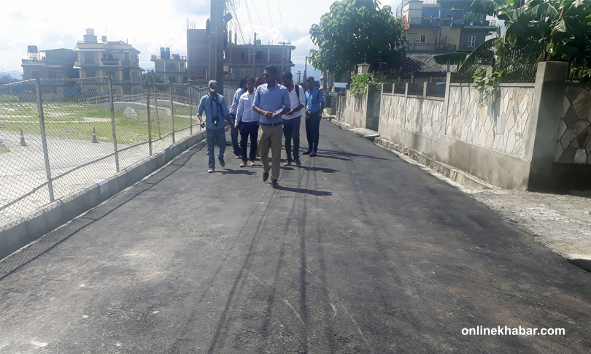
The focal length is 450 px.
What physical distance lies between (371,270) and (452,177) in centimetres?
638

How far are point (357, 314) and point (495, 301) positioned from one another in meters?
1.25

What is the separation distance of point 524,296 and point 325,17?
35483 millimetres

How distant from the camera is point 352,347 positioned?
9.93ft

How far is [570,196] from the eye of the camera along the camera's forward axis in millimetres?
7656

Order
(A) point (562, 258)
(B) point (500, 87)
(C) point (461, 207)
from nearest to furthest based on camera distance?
(A) point (562, 258) → (C) point (461, 207) → (B) point (500, 87)

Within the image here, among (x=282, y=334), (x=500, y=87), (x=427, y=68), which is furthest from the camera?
(x=427, y=68)

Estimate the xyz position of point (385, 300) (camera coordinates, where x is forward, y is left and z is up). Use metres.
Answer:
(3.74, -0.74, -1.02)

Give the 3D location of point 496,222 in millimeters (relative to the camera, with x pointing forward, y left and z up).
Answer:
(6309, -2792, -639)

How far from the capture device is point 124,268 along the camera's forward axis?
171 inches

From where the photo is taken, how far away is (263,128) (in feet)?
25.6

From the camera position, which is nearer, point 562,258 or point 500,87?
point 562,258

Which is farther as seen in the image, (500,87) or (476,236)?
(500,87)

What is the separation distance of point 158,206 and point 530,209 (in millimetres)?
5568

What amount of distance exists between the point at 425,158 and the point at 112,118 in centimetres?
800

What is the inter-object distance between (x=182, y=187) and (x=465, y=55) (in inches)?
379

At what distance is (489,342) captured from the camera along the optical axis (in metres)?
3.17

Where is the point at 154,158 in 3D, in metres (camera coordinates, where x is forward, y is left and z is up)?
(10.06, 3.13, 0.40)

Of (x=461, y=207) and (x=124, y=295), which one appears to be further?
(x=461, y=207)

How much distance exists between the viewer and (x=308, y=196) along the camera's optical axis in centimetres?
741

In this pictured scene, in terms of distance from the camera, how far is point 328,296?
376 cm

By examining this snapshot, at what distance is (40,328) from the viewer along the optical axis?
3.20 m

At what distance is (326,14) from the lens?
3659 cm
